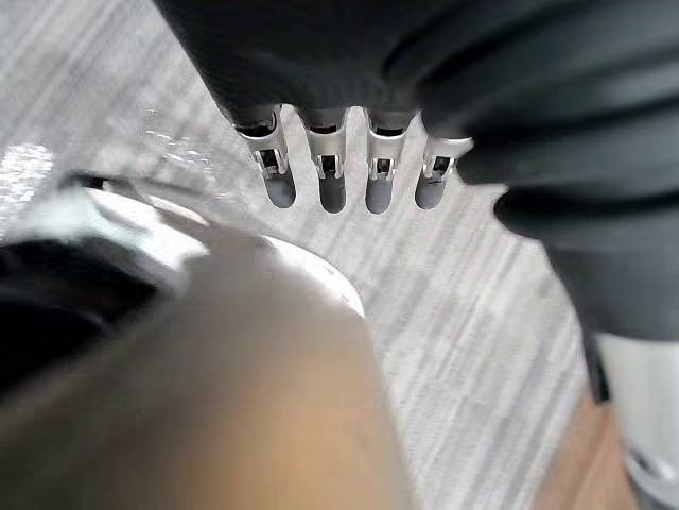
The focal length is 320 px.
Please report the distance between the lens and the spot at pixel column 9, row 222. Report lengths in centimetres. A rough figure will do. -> roughly 47 centimeters
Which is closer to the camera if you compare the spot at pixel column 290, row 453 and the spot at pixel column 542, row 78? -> the spot at pixel column 542, row 78
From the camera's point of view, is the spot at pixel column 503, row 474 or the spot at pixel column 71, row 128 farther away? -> the spot at pixel column 503, row 474
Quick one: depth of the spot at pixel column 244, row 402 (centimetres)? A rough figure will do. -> roughly 13 centimeters
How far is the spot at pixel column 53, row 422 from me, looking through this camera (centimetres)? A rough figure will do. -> roughly 10 centimeters
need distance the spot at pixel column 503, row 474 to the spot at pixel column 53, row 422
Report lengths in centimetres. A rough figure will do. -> roughly 93 centimeters
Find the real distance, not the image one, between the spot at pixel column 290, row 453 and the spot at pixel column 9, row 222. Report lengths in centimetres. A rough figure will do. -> roughly 60 centimeters
